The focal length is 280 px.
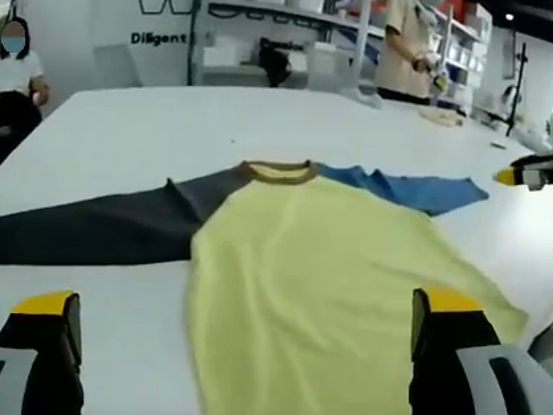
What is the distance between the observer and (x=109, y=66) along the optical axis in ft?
4.820

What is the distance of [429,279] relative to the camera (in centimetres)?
29.1

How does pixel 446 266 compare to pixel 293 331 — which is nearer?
pixel 293 331

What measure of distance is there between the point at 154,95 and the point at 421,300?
0.935 meters

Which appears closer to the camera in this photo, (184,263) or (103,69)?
(184,263)

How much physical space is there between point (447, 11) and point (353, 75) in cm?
196.2

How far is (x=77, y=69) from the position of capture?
69.83 inches

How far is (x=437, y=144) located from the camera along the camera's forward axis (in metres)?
0.789

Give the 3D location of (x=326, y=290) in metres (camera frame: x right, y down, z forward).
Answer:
(0.049, 0.082, 0.266)

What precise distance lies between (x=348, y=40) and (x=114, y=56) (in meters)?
2.534

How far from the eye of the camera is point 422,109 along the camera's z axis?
1287 mm

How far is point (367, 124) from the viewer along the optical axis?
0.827 m

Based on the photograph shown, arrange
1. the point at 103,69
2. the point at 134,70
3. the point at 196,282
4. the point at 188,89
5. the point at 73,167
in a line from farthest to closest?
the point at 134,70
the point at 103,69
the point at 188,89
the point at 73,167
the point at 196,282

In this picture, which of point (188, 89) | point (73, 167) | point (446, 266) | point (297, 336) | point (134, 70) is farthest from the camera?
point (134, 70)

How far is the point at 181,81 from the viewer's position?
2352 mm

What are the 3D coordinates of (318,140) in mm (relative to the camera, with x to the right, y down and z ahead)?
(97, -151, 627)

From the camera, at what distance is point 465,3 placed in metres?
3.014

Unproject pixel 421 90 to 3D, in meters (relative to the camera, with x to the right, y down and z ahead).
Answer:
(0.887, -0.662, 1.416)

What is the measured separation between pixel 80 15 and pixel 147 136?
223.6 centimetres

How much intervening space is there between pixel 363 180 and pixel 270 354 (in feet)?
1.148

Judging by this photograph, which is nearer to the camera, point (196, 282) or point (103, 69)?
point (196, 282)

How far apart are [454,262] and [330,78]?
230.2 centimetres

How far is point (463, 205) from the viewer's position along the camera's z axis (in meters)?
0.458
